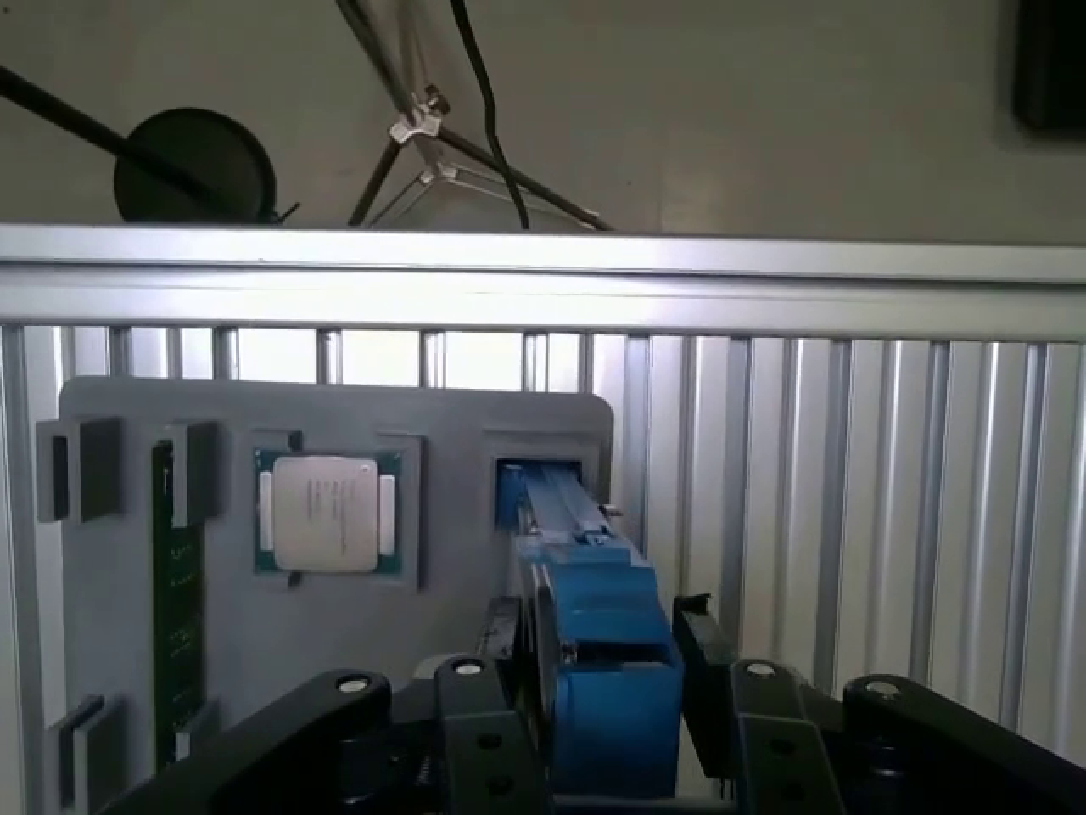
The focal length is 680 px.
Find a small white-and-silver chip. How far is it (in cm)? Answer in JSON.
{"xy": [323, 496], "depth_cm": 23.8}
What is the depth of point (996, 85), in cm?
106.2
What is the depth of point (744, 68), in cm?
104.5
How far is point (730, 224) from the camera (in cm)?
105.2
